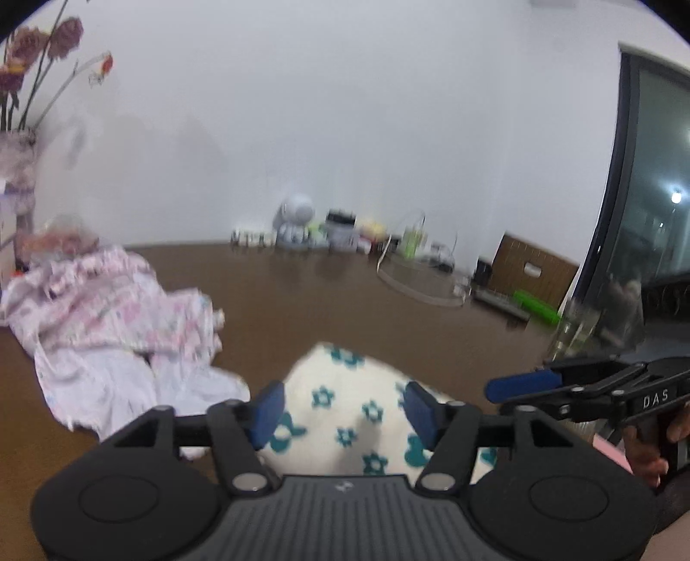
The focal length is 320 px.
How far are the surface at (313, 314) and the surface at (576, 206) from each other?
1) 3040 mm
2) 384 mm
3) 1526 mm
4) 766 mm
3
Work out whether the surface at (83, 247) or the surface at (357, 206) is the more distant one.
1) the surface at (83, 247)
2) the surface at (357, 206)
2
How far is the surface at (313, 314) from me, looking through this camera?
1) 1302 mm
2) 463 mm
3) 776 mm
4) 2183 mm
2
Which sits closer to the camera, the surface at (280, 63) or the surface at (565, 127), in this frame?
1) the surface at (565, 127)
2) the surface at (280, 63)
2
How far does the camera sit from the surface at (577, 105)?
1) 313 mm
2) 570 mm
3) 172 mm
4) 1038 mm
4
If I'm looking through this camera, how far away is the surface at (576, 206)?
1) 586 mm
2) 1242 mm
2
